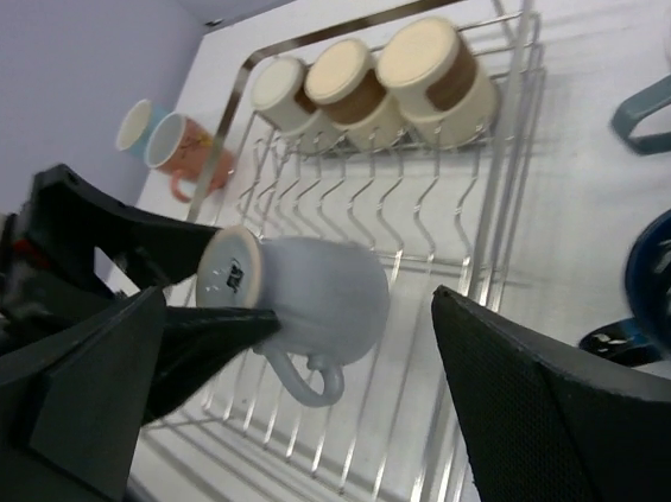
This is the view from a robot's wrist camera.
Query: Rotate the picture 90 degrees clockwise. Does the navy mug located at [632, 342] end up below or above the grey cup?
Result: below
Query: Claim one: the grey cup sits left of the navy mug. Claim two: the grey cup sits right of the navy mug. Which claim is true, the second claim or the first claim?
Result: the first claim
